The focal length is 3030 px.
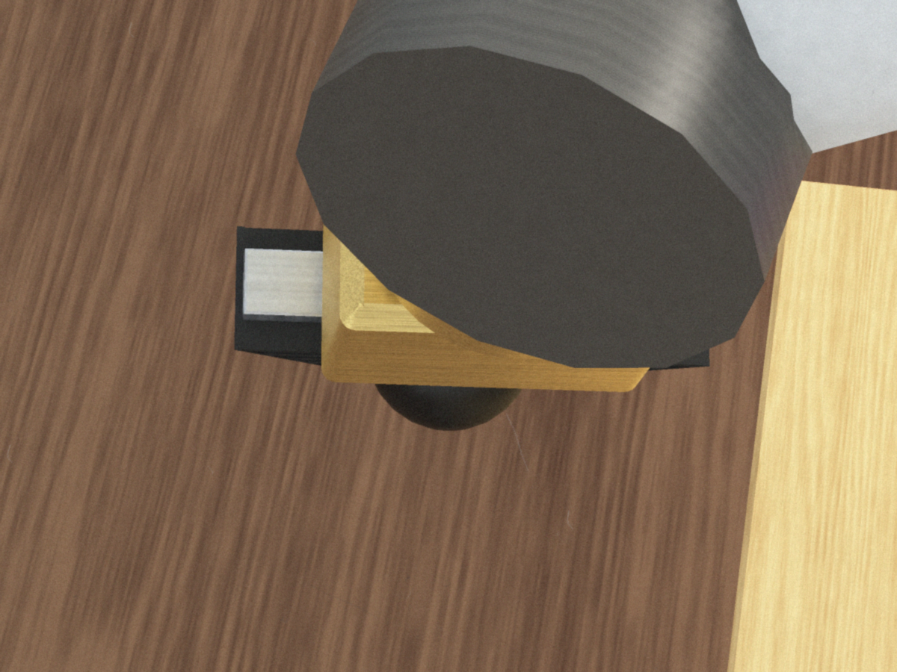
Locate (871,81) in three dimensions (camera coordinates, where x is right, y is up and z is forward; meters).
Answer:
(0.067, 0.040, 0.477)

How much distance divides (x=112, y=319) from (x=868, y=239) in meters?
0.953

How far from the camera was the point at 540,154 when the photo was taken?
18.70 inches

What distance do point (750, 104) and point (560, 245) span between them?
4.1cm

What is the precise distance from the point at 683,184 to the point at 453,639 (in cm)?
125.9

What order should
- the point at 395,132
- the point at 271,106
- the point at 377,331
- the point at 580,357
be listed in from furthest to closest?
the point at 271,106
the point at 377,331
the point at 580,357
the point at 395,132

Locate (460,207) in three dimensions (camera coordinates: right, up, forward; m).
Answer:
(0.002, 0.021, 0.494)

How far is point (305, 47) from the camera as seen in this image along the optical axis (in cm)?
196.9

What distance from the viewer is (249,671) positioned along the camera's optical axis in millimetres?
1704

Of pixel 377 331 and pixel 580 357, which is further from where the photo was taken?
pixel 377 331

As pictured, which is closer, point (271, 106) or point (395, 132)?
point (395, 132)

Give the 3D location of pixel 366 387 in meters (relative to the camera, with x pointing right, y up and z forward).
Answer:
(-0.049, -0.031, 1.813)

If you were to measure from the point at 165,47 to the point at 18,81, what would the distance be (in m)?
0.098

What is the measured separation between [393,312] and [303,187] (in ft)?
4.254

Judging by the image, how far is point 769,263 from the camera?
482 millimetres

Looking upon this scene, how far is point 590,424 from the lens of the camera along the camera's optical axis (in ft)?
5.882

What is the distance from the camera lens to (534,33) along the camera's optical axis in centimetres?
46.1

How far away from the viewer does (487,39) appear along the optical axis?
46.0 cm

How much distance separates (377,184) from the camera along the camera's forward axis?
1.630 ft

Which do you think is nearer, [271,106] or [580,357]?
[580,357]

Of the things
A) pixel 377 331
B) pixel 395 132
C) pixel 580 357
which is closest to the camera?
pixel 395 132

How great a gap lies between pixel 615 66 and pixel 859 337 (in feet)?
1.604

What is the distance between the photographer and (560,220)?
487mm
